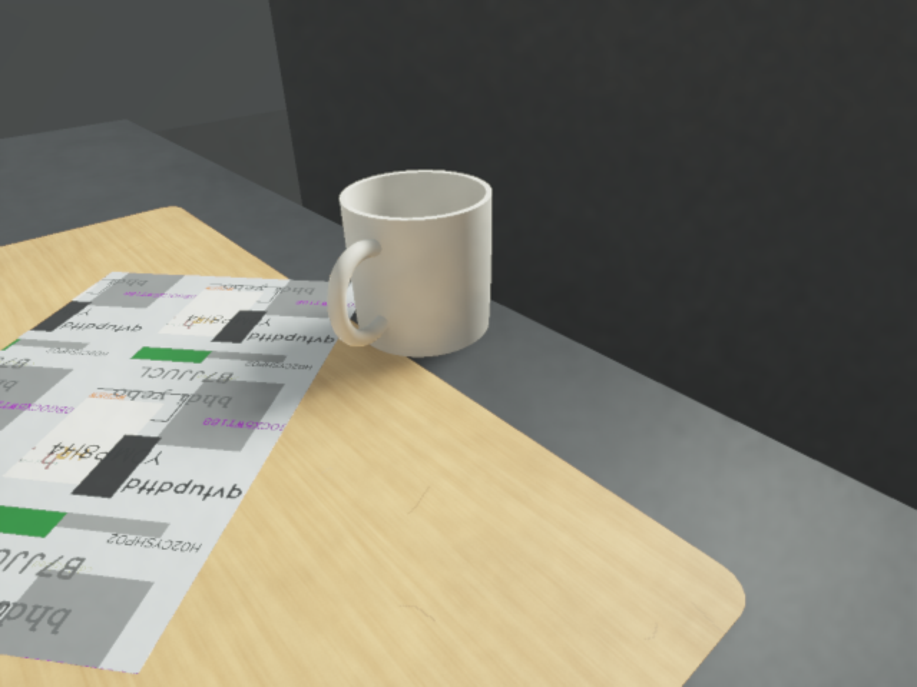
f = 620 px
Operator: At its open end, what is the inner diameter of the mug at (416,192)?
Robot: 82 mm.
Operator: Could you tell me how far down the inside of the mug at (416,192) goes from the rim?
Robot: 85 mm.
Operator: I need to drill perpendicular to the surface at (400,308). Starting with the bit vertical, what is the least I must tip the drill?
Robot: 89°.
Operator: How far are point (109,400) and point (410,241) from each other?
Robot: 189 mm.
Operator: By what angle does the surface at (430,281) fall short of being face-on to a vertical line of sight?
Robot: 89°.
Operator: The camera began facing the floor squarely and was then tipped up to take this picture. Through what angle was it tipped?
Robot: 58°.
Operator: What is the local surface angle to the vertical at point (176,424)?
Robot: 90°.
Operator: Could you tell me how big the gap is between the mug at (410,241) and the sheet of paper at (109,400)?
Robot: 8 mm.
